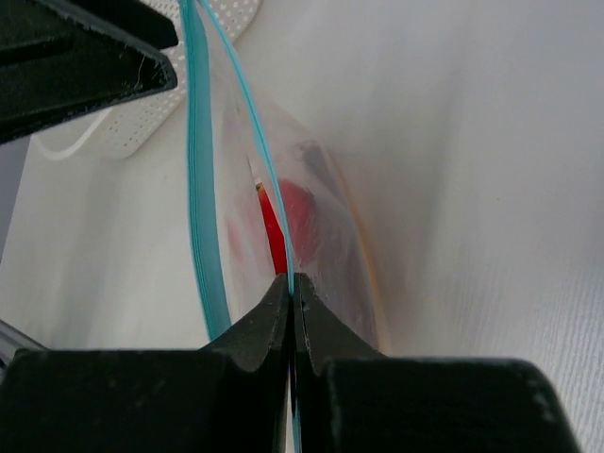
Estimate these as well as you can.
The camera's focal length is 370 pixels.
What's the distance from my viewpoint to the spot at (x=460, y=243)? Approx. 11.5 in.
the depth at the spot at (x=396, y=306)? Approx. 12.2 in.
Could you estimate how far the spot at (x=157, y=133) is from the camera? Approx. 18.8 in.
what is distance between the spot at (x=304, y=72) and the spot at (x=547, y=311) Approx. 12.1 in.
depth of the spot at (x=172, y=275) Approx. 17.2 in.
